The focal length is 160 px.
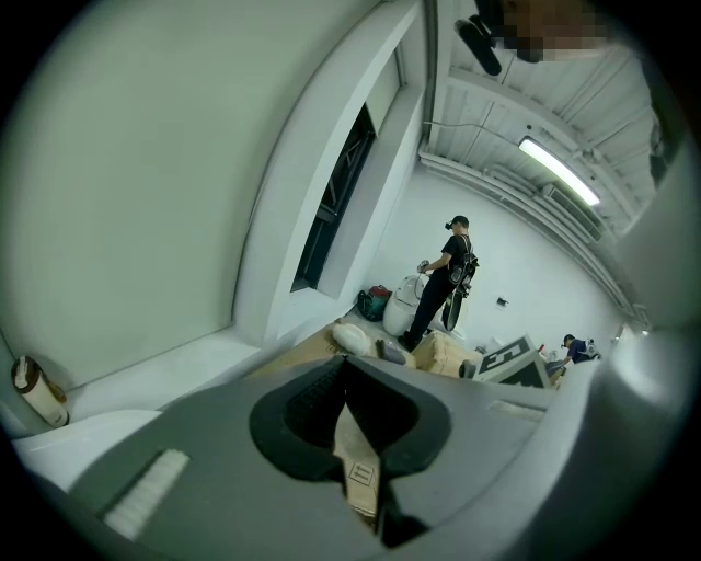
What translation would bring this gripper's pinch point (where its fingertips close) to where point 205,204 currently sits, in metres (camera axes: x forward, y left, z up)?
(0.243, 0.413, 0.264)

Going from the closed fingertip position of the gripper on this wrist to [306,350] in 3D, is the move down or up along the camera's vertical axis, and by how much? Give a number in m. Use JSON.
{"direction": "down", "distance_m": 0.212}

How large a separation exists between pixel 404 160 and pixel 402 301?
183.8 cm

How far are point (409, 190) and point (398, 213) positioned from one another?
44.5cm

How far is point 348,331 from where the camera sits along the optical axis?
700mm

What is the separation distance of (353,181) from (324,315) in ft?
3.616

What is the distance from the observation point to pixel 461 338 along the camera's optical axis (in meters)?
1.934

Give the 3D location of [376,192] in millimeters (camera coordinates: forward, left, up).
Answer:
(1219, -214, 692)

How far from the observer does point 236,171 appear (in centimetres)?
38.7

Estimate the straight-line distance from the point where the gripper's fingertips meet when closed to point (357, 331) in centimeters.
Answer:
62.2

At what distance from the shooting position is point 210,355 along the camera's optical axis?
1.529 feet

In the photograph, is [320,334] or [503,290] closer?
[320,334]

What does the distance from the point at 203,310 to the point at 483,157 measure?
11.371ft

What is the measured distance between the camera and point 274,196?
49.1 cm

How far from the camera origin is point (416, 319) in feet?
6.503

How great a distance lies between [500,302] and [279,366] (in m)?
3.428

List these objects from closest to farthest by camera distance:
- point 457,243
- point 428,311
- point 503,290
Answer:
point 457,243, point 428,311, point 503,290

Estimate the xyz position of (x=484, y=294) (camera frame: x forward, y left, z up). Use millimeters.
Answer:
(2386, -2341, -266)

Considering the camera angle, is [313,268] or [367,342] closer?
[367,342]

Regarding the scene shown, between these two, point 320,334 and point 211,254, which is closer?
point 211,254

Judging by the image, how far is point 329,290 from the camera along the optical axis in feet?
4.753

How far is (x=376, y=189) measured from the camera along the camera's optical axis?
3.984ft

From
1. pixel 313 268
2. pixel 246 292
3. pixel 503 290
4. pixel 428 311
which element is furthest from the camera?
pixel 503 290

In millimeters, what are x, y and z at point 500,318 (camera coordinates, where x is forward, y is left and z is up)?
(2332, -2723, -715)

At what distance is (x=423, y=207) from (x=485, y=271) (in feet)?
4.995

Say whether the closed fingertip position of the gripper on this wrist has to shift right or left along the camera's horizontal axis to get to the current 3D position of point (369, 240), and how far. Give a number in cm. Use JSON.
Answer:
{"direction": "right", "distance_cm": 18.6}

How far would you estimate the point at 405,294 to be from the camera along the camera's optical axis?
238.4 cm
